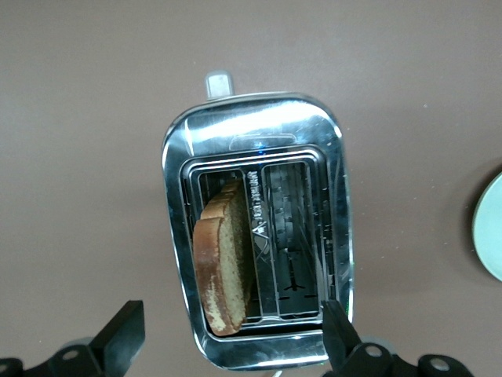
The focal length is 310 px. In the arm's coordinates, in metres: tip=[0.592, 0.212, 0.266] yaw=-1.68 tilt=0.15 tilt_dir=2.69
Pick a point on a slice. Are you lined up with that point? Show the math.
Slice: at (222, 237)
Spot straight below the gripper: (247, 234)
Gap right in the image ≈ -0.017 m
Gap up in the image ≈ 0.013 m
Image right, in the arm's axes = (cos(yaw), sin(yaw)) = (cos(-1.68), sin(-1.68)) = (-0.109, -0.994)
Image up, in the arm's axes = (-sin(yaw), cos(yaw)) = (0.994, -0.109)
Move = gap right × image right + gap up × image up = -0.017 × (-0.109, -0.994) + 0.013 × (0.994, -0.109) = (0.015, 0.015) m
Target = tip + move = (0.592, 0.212) + (0.015, 0.015) = (0.607, 0.227) m
Distance to move = √(0.015² + 0.015²) = 0.021 m
Lined up (within 0.02 m)? 0.021 ≥ 0.02, so no
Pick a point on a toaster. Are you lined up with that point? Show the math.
Toaster: at (276, 141)
Spot straight below the gripper: (247, 234)
Gap right in the image ≈ 0.025 m
Gap up in the image ≈ 0.082 m
Image right, in the arm's axes = (cos(yaw), sin(yaw)) = (cos(-1.68), sin(-1.68)) = (-0.109, -0.994)
Image up, in the arm's axes = (-sin(yaw), cos(yaw)) = (0.994, -0.109)
Move = gap right × image right + gap up × image up = 0.025 × (-0.109, -0.994) + 0.082 × (0.994, -0.109) = (0.079, -0.034) m
Target = tip + move = (0.592, 0.212) + (0.079, -0.034) = (0.671, 0.178) m
Distance to move = √(0.079² + (-0.034)²) = 0.086 m
Lined up (within 0.02 m)? 0.086 ≥ 0.02, so no
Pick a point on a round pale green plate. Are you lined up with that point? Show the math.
Round pale green plate: at (487, 223)
Spot straight below the gripper: (247, 234)
Gap right in the image ≈ 0.323 m
Gap up in the image ≈ -0.044 m (measured in the arm's xy plane; from this camera angle, the point appears above the landing spot)
Image right, in the arm's axes = (cos(yaw), sin(yaw)) = (cos(-1.68), sin(-1.68)) = (-0.109, -0.994)
Image up, in the arm's axes = (-sin(yaw), cos(yaw)) = (0.994, -0.109)
Move = gap right × image right + gap up × image up = 0.323 × (-0.109, -0.994) + (-0.044) × (0.994, -0.109) = (-0.079, -0.316) m
Target = tip + move = (0.592, 0.212) + (-0.079, -0.316) = (0.513, -0.104) m
Distance to move = √((-0.079)² + (-0.316)²) = 0.326 m
Lined up (within 0.02 m)? 0.326 ≥ 0.02, so no
